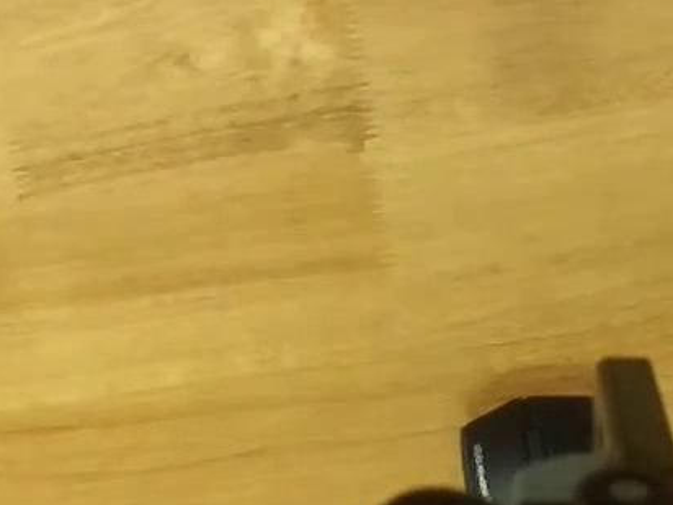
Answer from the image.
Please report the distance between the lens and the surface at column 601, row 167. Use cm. 44.4 centimeters.
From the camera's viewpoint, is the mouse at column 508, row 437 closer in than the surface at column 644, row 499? No.
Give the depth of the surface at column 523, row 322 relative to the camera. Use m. 0.455 meters.
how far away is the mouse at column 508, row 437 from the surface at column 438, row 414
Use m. 0.034 meters.
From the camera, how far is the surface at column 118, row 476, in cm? 48.3 centimeters.
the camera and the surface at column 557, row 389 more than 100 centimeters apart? No.
